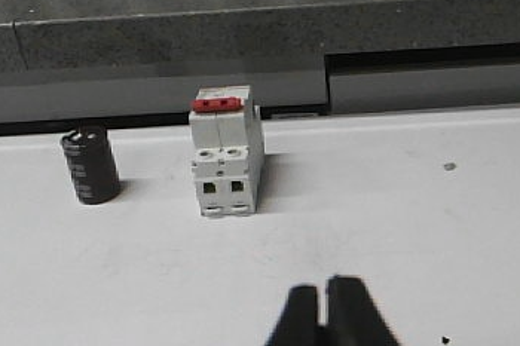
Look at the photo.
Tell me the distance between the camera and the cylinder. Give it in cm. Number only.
48.6
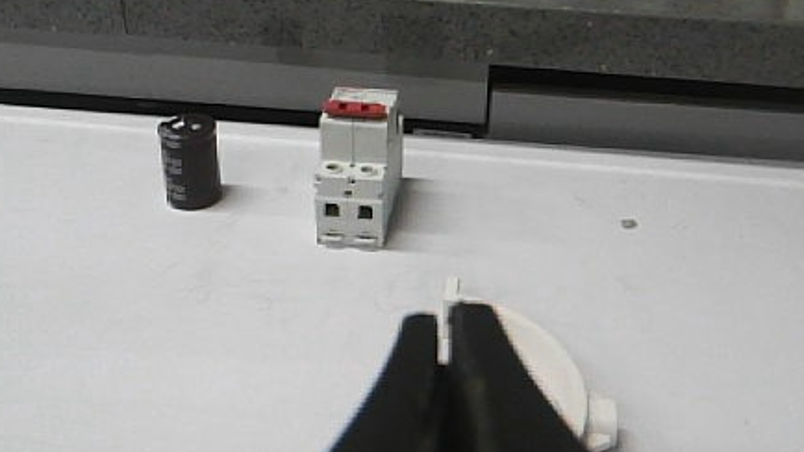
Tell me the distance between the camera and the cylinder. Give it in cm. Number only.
49.2
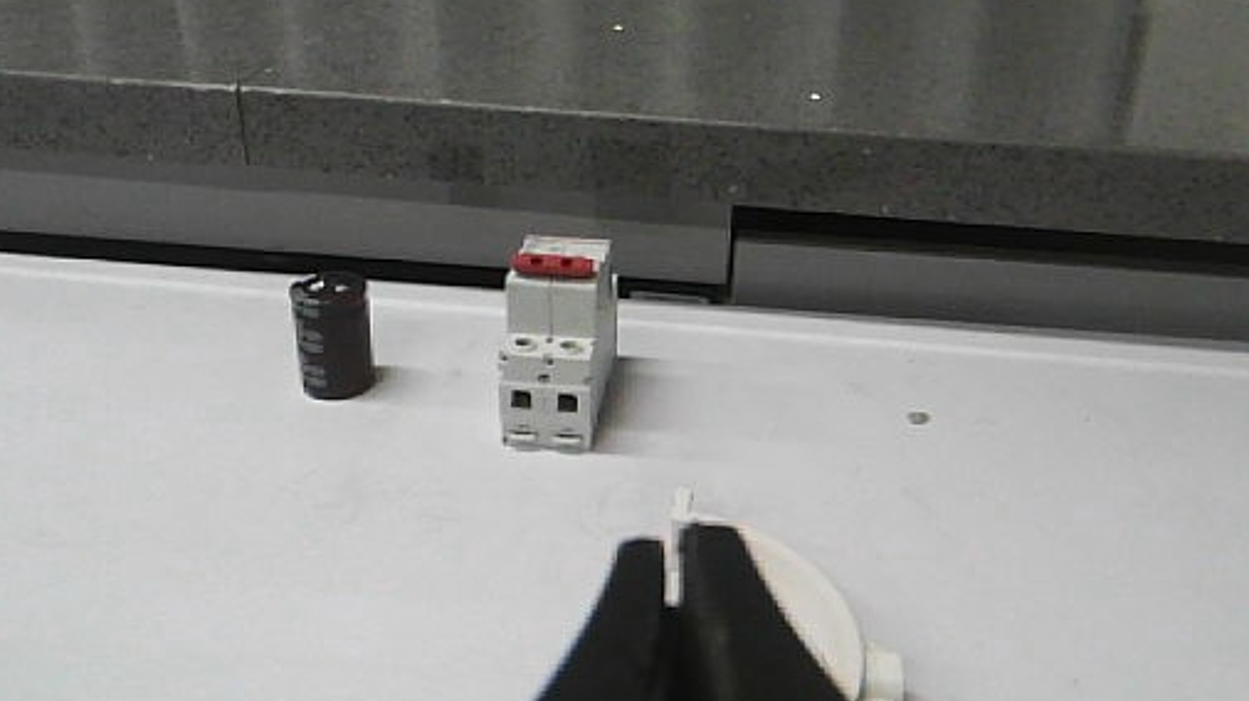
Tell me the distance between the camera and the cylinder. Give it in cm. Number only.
49.2
